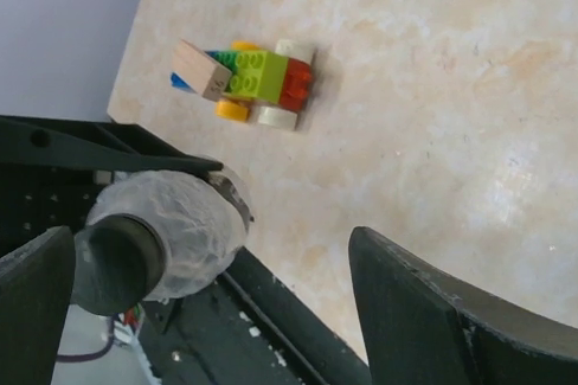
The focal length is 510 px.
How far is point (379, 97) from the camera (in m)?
0.310
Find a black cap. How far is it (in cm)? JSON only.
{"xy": [120, 250], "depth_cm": 15.8}
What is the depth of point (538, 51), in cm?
23.5
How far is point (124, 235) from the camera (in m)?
0.160
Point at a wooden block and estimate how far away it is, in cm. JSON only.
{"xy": [199, 71], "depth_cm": 36.6}
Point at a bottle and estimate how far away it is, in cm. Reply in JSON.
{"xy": [161, 238], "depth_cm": 17.2}
